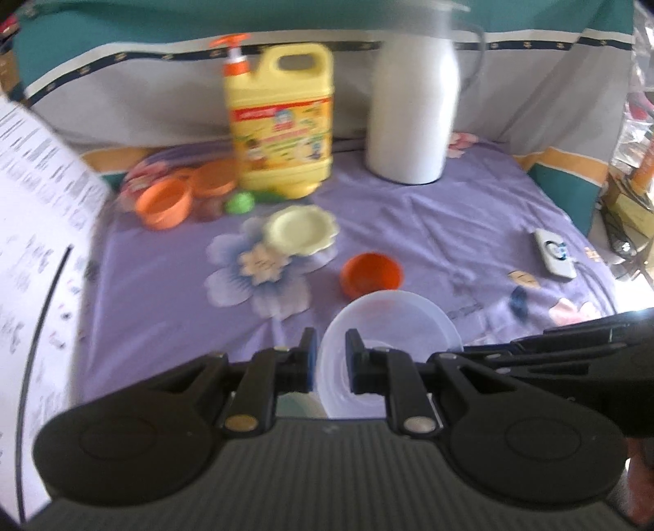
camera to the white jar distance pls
approx. 41.5cm
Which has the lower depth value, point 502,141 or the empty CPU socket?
There isn't an empty CPU socket in this view.
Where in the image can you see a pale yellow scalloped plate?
300,229
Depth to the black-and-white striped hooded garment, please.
I can't find the black-and-white striped hooded garment in this picture.
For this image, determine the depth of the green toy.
approx. 43.1cm
